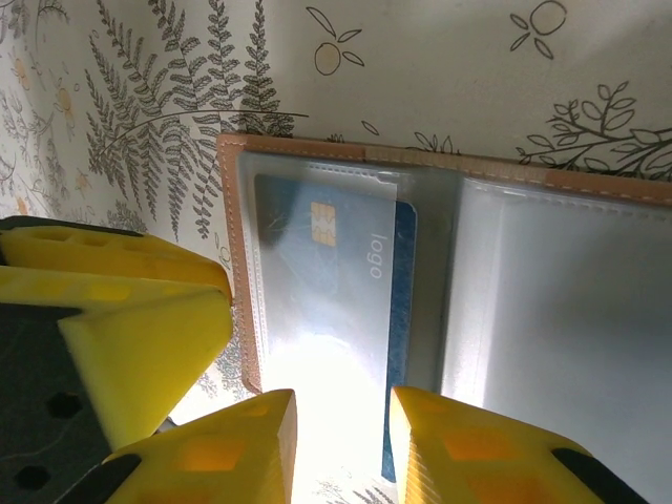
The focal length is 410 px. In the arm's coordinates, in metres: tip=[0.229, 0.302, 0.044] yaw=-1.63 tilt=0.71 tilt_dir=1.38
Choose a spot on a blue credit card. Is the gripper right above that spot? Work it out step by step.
Blue credit card: pixel (337, 247)
Spot straight below the gripper: (400, 360)
Gap right in the image: about -0.019 m
Gap up in the image: about 0.029 m
Image right, in the arm's axes = (cos(yaw), sin(yaw)) = (cos(-1.63), sin(-1.63)) = (-0.059, -0.998)
Image up, in the arm's axes = (-sin(yaw), cos(yaw)) = (0.998, -0.059)
Move = gap right * image right + gap up * image up = -0.019 * (-0.059, -0.998) + 0.029 * (0.998, -0.059) = (0.030, 0.017) m
Target = tip + move = (0.229, 0.302) + (0.030, 0.017) = (0.259, 0.319) m
Distance to move = sqrt(0.030^2 + 0.017^2) = 0.034 m
Lined up (within 0.02 m)? 0.034 >= 0.02, so no
